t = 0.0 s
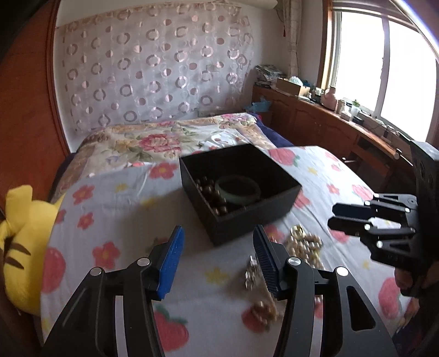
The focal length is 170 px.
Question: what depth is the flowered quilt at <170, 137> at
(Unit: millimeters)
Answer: 1023 millimetres

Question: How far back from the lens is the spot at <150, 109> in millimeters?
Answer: 1674 millimetres

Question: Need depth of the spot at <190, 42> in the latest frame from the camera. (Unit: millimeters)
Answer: 1317 millimetres

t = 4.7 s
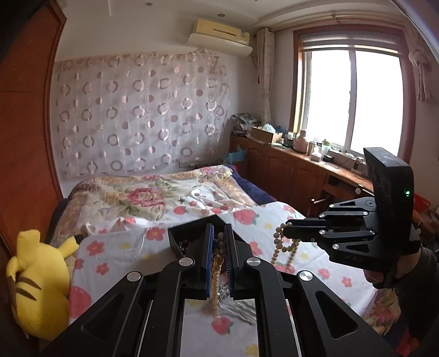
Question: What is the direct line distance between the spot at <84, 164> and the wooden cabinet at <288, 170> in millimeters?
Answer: 2301 millimetres

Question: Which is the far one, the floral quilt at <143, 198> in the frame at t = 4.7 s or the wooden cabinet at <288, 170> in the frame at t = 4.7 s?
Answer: The wooden cabinet

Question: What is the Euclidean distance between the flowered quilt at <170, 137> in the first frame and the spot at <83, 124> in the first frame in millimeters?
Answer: 1367 millimetres

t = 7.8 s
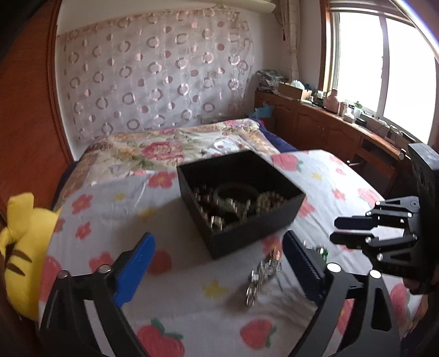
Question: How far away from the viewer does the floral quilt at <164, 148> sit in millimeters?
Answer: 990 millimetres

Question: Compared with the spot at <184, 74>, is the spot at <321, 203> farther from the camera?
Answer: No

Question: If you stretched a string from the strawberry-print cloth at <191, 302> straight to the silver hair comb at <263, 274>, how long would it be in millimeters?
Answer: 78 millimetres

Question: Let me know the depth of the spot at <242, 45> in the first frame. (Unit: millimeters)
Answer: 1488 millimetres

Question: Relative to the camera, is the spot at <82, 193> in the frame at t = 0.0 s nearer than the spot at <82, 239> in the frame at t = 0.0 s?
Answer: No

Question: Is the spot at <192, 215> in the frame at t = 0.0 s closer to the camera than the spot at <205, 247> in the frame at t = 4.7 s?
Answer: No

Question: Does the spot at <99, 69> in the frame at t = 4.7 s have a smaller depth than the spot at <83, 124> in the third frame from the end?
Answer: Yes

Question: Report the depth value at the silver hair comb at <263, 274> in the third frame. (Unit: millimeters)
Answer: 154 millimetres

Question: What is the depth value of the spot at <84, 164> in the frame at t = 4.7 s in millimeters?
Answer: 1536 millimetres

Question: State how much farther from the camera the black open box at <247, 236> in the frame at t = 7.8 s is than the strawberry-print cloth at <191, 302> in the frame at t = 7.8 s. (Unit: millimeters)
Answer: 35 millimetres

